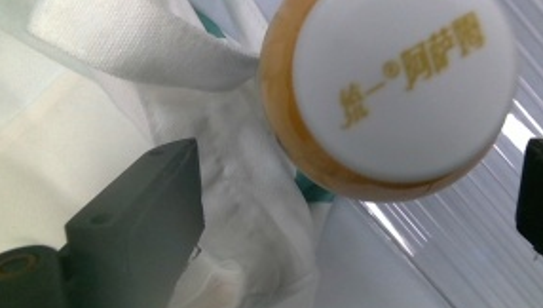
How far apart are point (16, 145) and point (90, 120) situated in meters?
0.048

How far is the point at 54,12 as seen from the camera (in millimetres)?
115

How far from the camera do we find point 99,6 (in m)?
0.114

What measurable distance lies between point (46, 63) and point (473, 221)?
0.843 feet

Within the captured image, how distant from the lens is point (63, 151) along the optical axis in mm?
257

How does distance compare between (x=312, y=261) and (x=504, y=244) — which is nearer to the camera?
(x=312, y=261)

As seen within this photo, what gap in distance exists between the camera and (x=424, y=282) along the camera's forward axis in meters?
0.229

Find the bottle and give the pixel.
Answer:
[390,73]

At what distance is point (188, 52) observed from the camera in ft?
0.415

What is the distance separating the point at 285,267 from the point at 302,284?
0.055 ft

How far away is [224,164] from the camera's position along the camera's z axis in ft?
0.555

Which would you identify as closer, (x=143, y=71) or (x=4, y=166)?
(x=143, y=71)

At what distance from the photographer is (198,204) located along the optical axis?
0.104 metres

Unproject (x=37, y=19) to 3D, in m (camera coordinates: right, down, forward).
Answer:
(-0.062, -0.036, 0.116)

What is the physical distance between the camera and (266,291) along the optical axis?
0.146m

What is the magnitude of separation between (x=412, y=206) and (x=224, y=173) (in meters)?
0.112

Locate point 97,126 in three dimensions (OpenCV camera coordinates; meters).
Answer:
(-0.099, -0.016, 0.251)

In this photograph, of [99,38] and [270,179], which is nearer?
[99,38]
